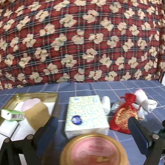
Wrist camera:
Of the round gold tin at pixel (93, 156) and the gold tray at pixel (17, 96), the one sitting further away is the gold tray.
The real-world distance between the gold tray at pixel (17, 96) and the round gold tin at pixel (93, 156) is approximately thirty-four centimetres.
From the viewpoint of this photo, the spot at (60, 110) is twenty-nine centimetres away.
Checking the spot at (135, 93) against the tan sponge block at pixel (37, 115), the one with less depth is the tan sponge block at pixel (37, 115).
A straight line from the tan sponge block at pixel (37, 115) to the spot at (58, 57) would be thirty-two centimetres long.
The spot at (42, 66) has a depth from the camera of forty-four centimetres.
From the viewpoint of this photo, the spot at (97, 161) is ten centimetres away.
